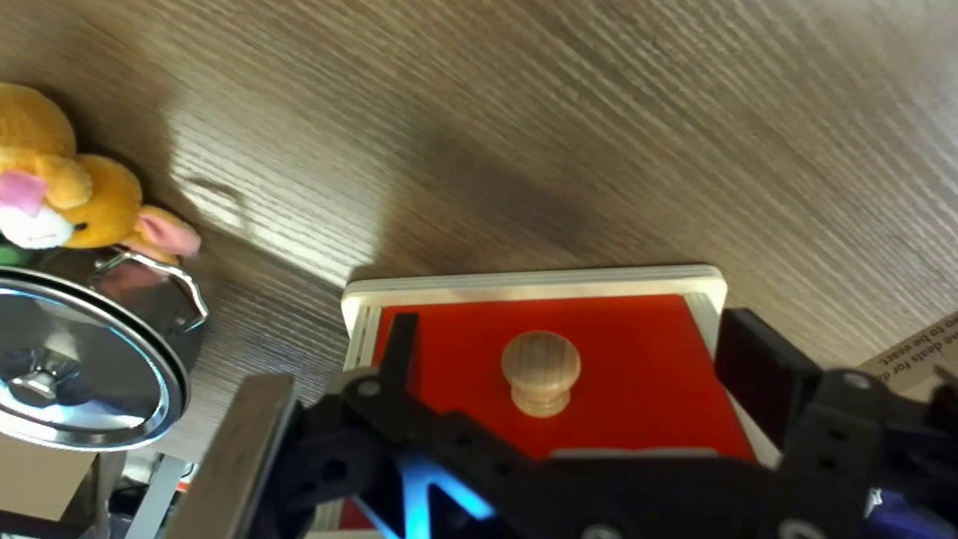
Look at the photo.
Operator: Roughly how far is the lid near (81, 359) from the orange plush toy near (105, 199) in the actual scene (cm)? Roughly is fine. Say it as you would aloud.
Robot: Seven centimetres
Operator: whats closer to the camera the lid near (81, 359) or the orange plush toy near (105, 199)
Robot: The orange plush toy
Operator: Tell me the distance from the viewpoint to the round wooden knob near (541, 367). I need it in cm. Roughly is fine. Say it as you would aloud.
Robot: Seventeen centimetres
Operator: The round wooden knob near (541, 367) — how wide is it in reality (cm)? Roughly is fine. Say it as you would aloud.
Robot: Two centimetres
